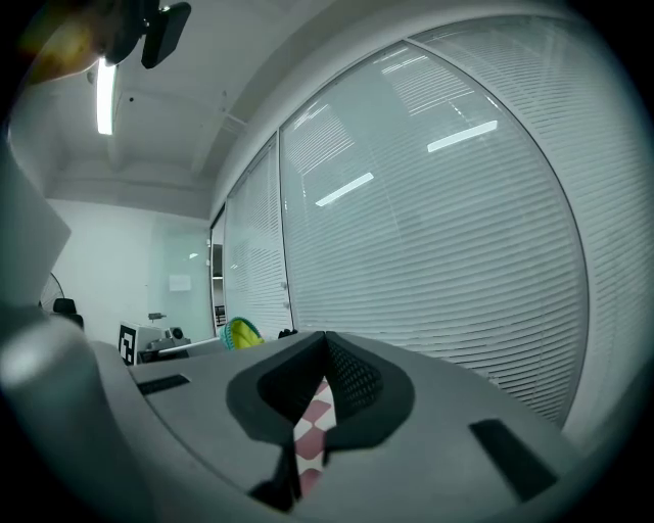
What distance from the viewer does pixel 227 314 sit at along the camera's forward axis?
1.331 meters

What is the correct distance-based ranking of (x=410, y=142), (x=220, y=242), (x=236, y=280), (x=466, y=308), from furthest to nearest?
(x=220, y=242), (x=236, y=280), (x=410, y=142), (x=466, y=308)

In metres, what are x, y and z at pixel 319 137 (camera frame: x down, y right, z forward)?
(-0.648, -0.045, 0.701)

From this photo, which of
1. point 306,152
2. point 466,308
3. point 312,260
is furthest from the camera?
point 306,152

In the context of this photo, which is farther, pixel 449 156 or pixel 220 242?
pixel 220 242

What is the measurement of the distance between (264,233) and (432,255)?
91.5 centimetres

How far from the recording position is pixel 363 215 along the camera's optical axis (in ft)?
1.747

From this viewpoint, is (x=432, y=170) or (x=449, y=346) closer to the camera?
(x=449, y=346)

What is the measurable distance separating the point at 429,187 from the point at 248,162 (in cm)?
150.5

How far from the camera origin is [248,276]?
104.8 cm

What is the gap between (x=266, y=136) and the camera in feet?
3.511

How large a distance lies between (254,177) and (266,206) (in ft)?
1.492

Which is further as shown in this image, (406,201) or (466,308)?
(406,201)

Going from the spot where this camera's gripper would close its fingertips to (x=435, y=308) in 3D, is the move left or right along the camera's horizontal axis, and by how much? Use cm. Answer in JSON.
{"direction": "right", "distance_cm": 31.0}

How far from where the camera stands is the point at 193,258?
6.021 ft

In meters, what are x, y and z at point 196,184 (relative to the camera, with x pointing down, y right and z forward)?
(-1.314, -2.318, 2.089)

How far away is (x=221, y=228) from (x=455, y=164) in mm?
2670

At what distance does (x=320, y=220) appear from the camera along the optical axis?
659mm

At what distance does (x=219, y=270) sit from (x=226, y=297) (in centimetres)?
107.0

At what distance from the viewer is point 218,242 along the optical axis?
2209mm

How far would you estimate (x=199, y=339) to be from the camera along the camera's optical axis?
1598 millimetres

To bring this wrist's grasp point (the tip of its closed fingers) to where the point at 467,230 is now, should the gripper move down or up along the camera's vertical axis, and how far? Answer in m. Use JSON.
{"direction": "up", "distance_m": 0.129}

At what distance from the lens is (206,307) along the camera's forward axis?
5.968 feet

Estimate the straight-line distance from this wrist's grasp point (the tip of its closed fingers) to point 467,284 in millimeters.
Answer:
432

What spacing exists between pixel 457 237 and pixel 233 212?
1740 mm

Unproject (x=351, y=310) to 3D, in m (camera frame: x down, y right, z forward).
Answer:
(0.187, 0.084, 0.541)

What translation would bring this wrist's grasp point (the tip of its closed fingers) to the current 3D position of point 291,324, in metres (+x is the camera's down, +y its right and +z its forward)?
(0.259, -0.164, 0.582)
